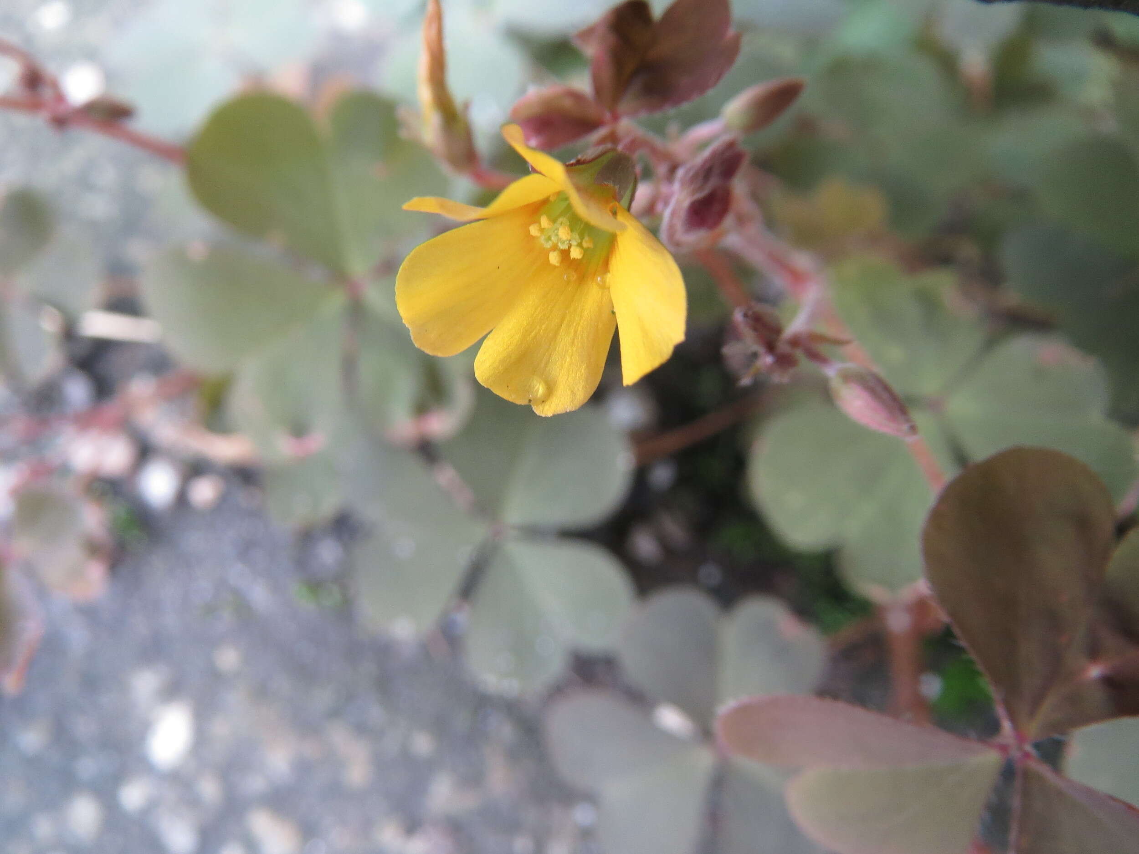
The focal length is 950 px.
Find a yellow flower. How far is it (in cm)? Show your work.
Pixel: (546, 283)
Edges: (395, 286), (682, 281)
Size in the image = sqrt((682 - 395)^2 + (286 - 281)^2) = 287 px
Physical size ≈ 1.1 cm
Depth = focal length * physical size / size in the image = 950 * 1.1 / 287 = 3.6 cm
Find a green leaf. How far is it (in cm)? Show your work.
Pixel: (1024, 579)
Edges: (1008, 451), (1044, 736)
Size in the image = sqrt((1044 - 1008)^2 + (736 - 451)^2) = 287 px
Physical size ≈ 1.2 cm
Depth = focal length * physical size / size in the image = 950 * 1.2 / 287 = 4.0 cm
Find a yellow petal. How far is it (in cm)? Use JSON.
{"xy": [646, 299], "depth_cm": 3.3}
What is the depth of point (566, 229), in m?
0.038
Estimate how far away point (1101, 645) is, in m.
0.041
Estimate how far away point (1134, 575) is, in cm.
3.9
